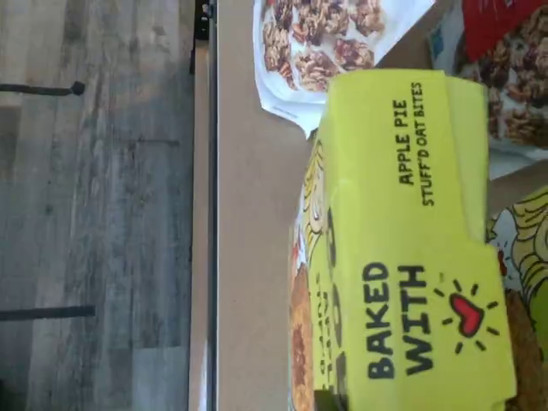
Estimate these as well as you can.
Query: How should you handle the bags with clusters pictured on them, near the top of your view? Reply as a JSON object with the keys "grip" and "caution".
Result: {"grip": "pinch gently along an edge of the bag", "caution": "avoid squeezing hard, since the contents could be crushed or the bag torn"}
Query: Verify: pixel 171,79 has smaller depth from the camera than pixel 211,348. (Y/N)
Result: N
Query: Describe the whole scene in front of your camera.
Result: A bright yellow-green snack package fills much of the right side, above a tan surface with more food packages on it. Bags showing nutty-looking clusters lie near the top. On the left, past the edge of the surface, is a grey wood-look floor with some thin black bars over it.
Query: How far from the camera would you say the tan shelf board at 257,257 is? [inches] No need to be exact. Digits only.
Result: 11
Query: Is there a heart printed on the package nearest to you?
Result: Yes, a red heart.
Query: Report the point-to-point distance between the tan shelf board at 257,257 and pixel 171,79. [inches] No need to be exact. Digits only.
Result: 37
